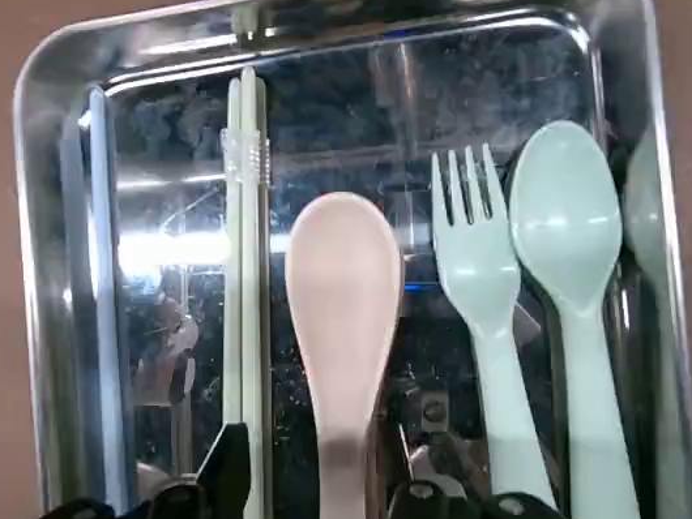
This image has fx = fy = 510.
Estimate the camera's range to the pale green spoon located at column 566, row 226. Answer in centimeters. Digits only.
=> 15.2
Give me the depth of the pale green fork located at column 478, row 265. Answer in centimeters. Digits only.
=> 15.6
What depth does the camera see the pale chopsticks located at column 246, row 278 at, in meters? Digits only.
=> 0.176
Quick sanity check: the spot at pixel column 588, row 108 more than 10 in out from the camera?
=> no
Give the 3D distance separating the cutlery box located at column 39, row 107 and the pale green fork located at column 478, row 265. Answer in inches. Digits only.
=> 6.3
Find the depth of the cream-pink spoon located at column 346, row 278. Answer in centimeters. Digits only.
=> 15.8
